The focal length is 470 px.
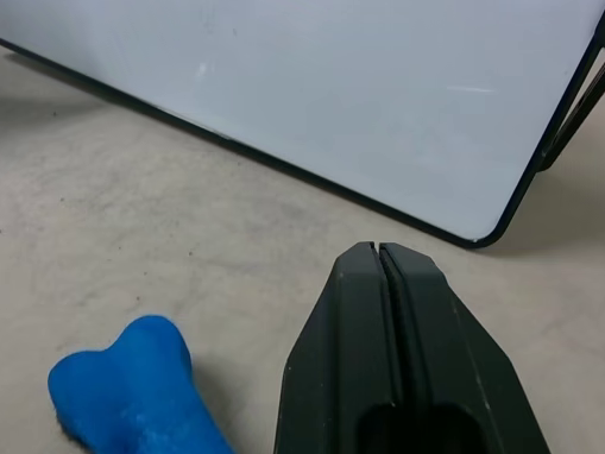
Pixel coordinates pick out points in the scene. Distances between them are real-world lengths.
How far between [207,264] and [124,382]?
0.068 metres

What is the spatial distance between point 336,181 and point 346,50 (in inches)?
2.35

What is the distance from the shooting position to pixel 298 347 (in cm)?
6.9

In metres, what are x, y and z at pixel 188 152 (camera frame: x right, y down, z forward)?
(-0.056, -0.037, 0.235)

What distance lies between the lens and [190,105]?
9.26 inches

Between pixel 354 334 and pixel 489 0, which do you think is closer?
pixel 354 334

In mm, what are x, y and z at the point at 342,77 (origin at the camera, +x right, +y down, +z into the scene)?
(17, -64, 198)

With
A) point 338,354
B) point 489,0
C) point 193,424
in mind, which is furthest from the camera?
point 489,0

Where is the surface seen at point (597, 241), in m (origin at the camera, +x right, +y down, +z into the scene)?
(0.147, 0.008, 0.226)

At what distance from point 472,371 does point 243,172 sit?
0.181 m

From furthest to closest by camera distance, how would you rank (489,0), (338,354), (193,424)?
(489,0) > (193,424) > (338,354)

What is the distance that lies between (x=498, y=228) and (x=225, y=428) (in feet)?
0.453

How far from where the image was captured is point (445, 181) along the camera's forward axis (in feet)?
0.656

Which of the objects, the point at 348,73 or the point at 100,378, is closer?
the point at 100,378

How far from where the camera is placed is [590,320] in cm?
18.9

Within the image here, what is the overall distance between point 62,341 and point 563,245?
0.706 feet

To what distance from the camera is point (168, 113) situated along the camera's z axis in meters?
0.247

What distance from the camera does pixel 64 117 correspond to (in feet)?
0.795

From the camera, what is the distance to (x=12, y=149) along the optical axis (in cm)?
21.9

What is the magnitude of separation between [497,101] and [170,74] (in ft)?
0.505

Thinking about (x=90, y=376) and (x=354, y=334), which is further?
(x=90, y=376)

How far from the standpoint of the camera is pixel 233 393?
150mm

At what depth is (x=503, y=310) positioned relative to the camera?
186 mm
